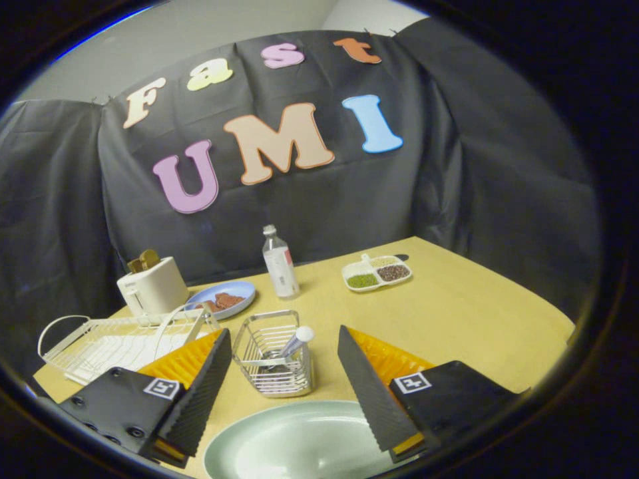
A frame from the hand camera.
depth to the point at (437,360) - 21.6 cm
3D distance between the point at (166,197) and the point at (136,292) - 53.8 cm
depth to the point at (174,298) - 48.1 cm
the point at (430,244) camera range - 62.5 cm
